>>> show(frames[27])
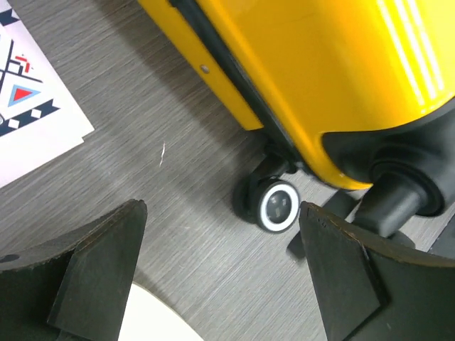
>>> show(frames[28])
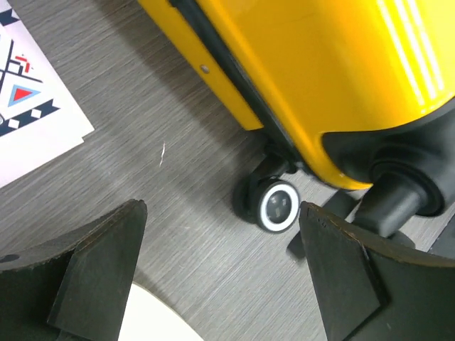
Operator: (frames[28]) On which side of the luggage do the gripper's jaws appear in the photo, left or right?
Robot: left
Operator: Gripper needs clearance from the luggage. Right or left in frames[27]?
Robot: left
